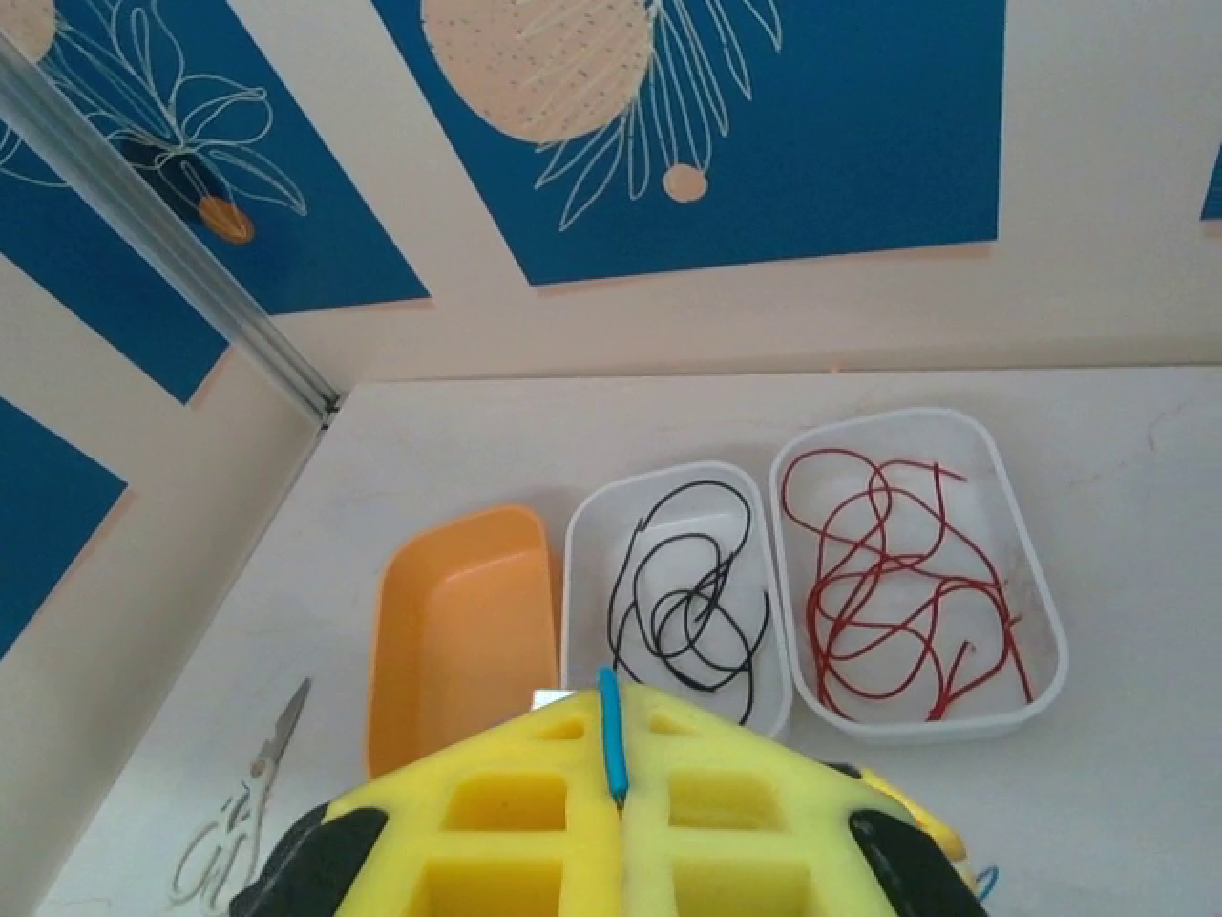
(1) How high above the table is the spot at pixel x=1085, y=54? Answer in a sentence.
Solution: The spot at pixel x=1085, y=54 is 0.261 metres above the table.
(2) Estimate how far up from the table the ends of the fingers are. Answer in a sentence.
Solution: To bring its tips level with the table, the hand must descend 0.456 metres.
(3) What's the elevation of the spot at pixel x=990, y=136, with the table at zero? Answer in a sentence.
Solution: Relative to the table, the height of the spot at pixel x=990, y=136 is 0.216 metres.
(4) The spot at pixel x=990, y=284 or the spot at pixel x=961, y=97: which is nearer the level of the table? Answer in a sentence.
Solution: Of the spot at pixel x=990, y=284 and the spot at pixel x=961, y=97, the spot at pixel x=990, y=284 is lower.
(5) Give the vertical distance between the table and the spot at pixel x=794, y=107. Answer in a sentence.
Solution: The spot at pixel x=794, y=107 is 0.262 metres above the table.
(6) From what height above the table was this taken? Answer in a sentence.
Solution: The lens's height over the table is 0.545 metres.
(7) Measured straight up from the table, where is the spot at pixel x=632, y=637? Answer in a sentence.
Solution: Measured up from the table, the spot at pixel x=632, y=637 is at 0.000 metres.
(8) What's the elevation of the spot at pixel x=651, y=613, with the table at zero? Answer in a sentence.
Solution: Relative to the table, the height of the spot at pixel x=651, y=613 is 0.000 metres.
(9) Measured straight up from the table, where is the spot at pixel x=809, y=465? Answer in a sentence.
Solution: The spot at pixel x=809, y=465 is 0.039 metres above the table.
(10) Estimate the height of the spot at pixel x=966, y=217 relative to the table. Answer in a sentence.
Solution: Measured up from the table, the spot at pixel x=966, y=217 is at 0.152 metres.
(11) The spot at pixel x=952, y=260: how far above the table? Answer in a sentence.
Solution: Relative to the table, the height of the spot at pixel x=952, y=260 is 0.113 metres.
